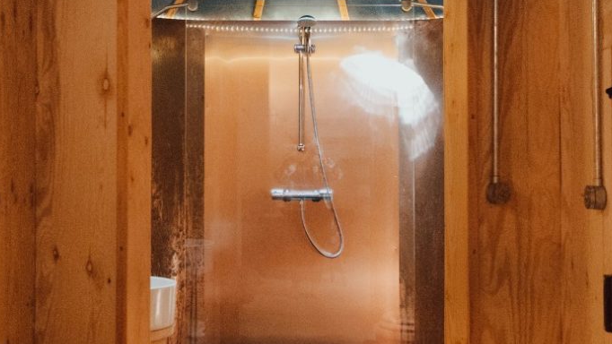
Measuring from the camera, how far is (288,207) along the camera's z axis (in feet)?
16.8

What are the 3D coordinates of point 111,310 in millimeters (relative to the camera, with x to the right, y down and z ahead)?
(-627, 445, 2731)

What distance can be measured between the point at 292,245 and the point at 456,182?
95.7 inches

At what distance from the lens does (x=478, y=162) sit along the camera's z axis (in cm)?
276

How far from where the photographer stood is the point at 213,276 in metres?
5.00

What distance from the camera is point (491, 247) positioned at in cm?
277

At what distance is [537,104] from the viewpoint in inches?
109

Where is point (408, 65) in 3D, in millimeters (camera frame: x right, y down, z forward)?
(609, -633, 4933)

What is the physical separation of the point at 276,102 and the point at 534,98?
8.17 feet

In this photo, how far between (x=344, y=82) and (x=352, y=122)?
0.25 meters

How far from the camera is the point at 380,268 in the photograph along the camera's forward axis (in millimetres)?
5117

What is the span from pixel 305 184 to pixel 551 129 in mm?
2486

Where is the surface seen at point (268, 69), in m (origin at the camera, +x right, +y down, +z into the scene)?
(-0.23, -0.63, 5.06)

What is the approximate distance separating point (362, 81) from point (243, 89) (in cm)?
72

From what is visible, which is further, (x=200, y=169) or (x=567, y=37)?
(x=200, y=169)

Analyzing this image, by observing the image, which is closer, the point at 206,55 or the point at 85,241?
the point at 85,241

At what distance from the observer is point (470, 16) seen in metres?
2.75

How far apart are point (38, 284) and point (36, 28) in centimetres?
85

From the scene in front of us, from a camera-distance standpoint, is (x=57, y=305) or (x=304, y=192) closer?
(x=57, y=305)

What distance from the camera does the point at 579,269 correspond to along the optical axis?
8.86 ft

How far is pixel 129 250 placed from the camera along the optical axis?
2.75 meters
